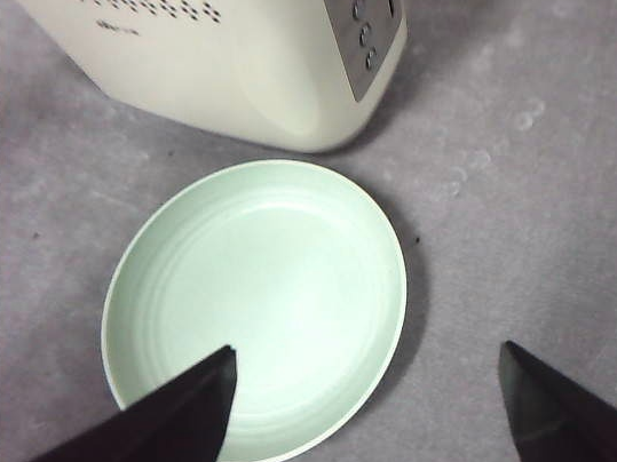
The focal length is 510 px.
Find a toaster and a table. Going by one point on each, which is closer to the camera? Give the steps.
Toaster: at (222, 56), depth ≈ 29.2 cm
Table: at (564, 135), depth ≈ 36.2 cm
Comparison: 29.2 < 36.2
Closer to the camera: toaster
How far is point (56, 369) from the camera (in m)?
0.357
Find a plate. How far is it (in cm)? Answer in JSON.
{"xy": [256, 295], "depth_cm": 35.0}
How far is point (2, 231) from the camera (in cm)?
41.4
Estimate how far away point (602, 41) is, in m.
0.389
